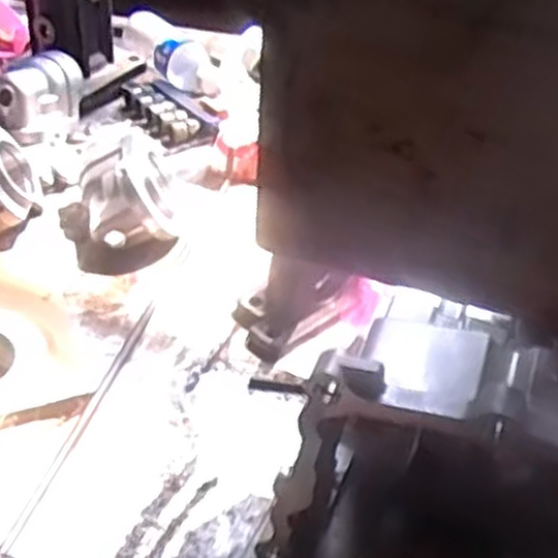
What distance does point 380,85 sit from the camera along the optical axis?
0.23 metres

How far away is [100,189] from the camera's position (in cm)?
81.3

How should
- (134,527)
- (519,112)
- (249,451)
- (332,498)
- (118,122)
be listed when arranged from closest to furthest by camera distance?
(519,112) → (332,498) → (134,527) → (249,451) → (118,122)

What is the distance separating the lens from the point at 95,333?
72.8 cm

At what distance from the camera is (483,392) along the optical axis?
14.99 inches

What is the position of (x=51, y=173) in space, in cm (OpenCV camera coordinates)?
(-25.7, -11.9, 92.0)

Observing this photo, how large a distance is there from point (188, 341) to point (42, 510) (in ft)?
0.69

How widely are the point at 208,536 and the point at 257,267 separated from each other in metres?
0.30

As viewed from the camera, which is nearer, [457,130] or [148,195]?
[457,130]

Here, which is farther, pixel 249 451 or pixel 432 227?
pixel 249 451

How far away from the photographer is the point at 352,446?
1.696 feet

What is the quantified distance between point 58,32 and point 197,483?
0.68m

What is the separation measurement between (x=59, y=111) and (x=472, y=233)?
0.81 meters

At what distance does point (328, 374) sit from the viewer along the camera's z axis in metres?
0.38

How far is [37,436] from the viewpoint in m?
0.61

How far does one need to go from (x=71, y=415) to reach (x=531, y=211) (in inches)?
18.49

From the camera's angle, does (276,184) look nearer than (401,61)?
No

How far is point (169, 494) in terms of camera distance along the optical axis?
0.59 meters

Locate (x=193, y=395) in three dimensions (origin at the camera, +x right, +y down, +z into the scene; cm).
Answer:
(-7.1, 9.6, 67.8)

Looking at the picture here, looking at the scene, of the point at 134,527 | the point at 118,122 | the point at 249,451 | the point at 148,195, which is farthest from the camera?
the point at 118,122

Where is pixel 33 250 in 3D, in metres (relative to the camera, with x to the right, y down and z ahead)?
(-0.247, -0.028, 0.818)

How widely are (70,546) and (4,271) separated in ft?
1.09

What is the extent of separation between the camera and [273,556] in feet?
1.53
